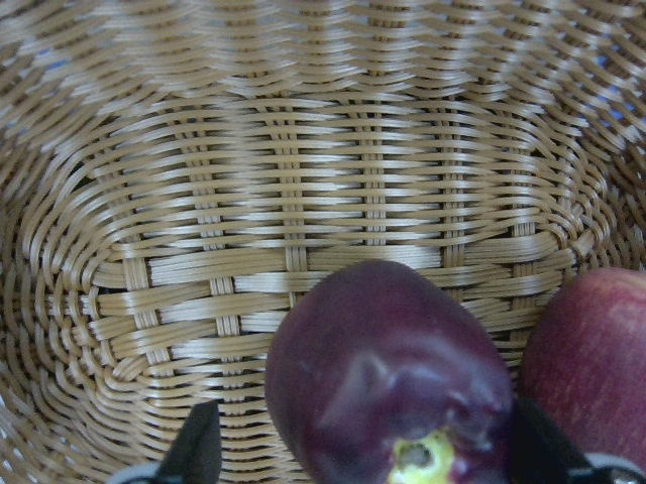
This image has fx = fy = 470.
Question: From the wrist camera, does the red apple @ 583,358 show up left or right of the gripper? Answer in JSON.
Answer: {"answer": "right"}

